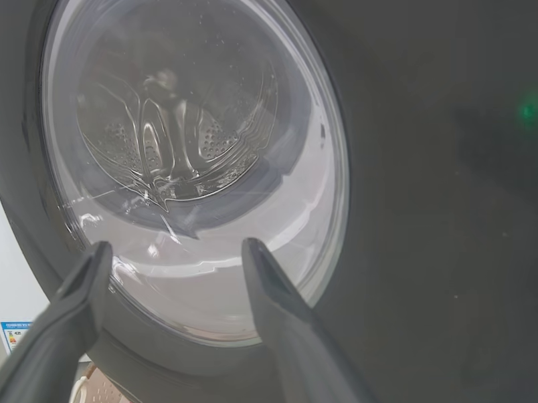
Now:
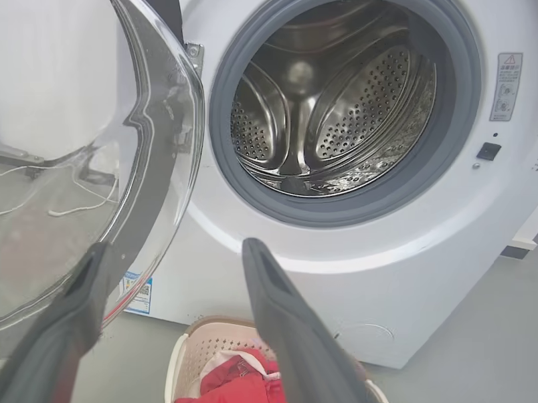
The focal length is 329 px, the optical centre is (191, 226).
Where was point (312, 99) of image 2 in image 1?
[183, 103]
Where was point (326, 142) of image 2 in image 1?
[207, 143]
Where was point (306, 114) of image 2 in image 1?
[181, 119]
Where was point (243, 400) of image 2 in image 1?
out of view
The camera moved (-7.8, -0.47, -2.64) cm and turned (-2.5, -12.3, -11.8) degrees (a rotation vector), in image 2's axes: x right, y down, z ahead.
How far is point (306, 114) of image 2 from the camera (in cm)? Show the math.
Match in image 1: (181, 119)
Lens distortion: small
Corrected for the turn = (181, 119) rotated by (2.5, 12.3, 11.8) degrees = (277, 108)
Parallax in x = 277 - 306 = -29 px
Pixels from centre = 277 - 191 = 86 px
Depth = (focal length * move right - pixels from centre * move ahead) / parallax = (329 * (-7.8) - 86 * (-2.64)) / (-29) = (-2566.2 - (-227.04)) / (-29) = -2339.16 / (-29) = 80.7 cm
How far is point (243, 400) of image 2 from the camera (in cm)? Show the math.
Match in image 1: out of view, so can't triangulate
Depth by eye ~ 47.1 cm
